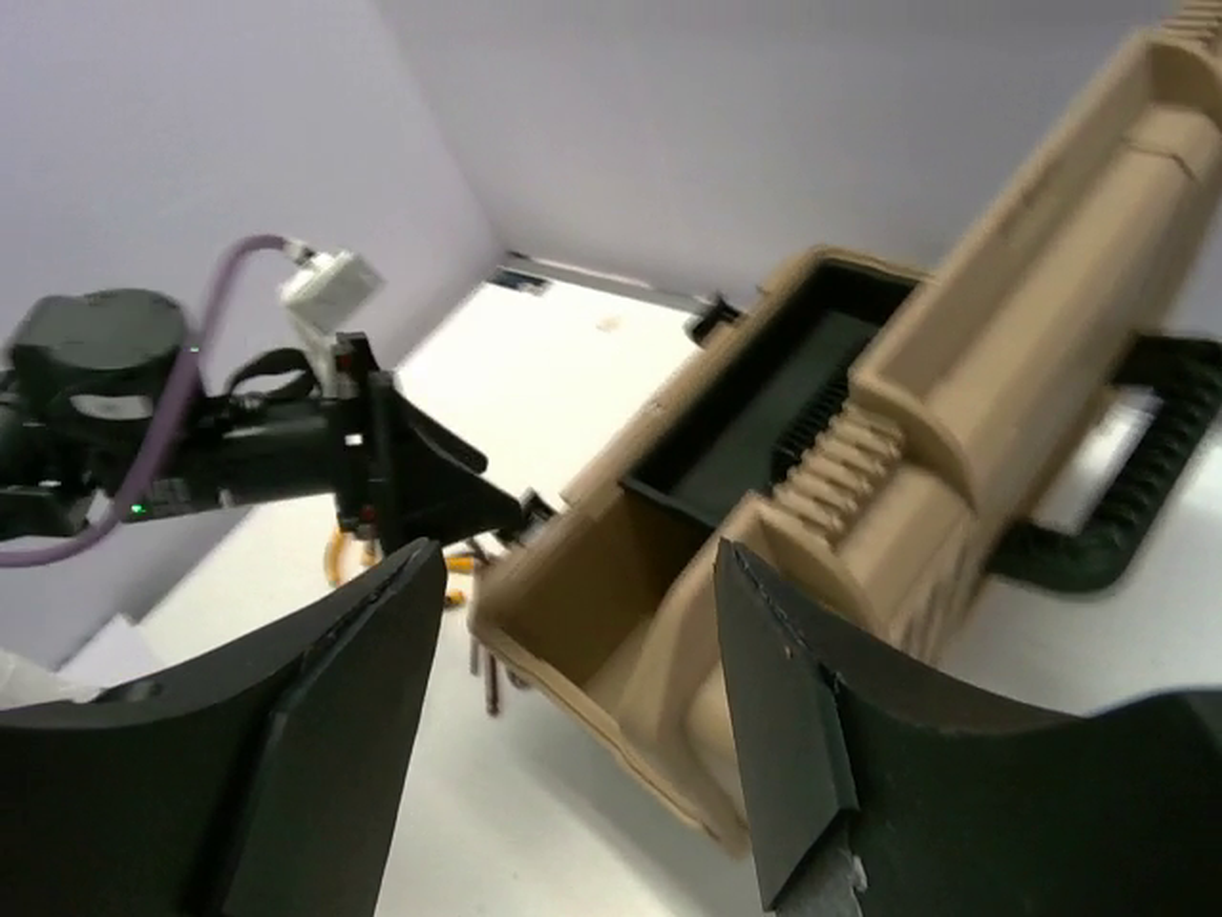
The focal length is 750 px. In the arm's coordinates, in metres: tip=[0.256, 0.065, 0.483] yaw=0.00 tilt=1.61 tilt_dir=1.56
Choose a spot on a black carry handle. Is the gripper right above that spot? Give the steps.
Black carry handle: pixel (1173, 367)
Spot straight below the gripper: (690, 731)
Offset right in the picture ≈ 0.212 m
Offset up in the picture ≈ 0.164 m
Picture right, in the arm's axes = (cos(yaw), sin(yaw)) = (cos(0.00), sin(0.00)) = (1.000, 0.000)
Picture up, in the arm's axes = (-sin(yaw), cos(yaw)) = (0.000, 1.000)
Move = offset right × picture right + offset up × picture up = 0.212 × (1.000, 0.000) + 0.164 × (0.000, 1.000) = (0.212, 0.164) m
Target = tip + move = (0.256, 0.065) + (0.212, 0.164) = (0.468, 0.229) m
Distance to move = √(0.212² + 0.164²) = 0.268 m
Lined up (within 0.02 m)? 0.268 ≥ 0.02, so no
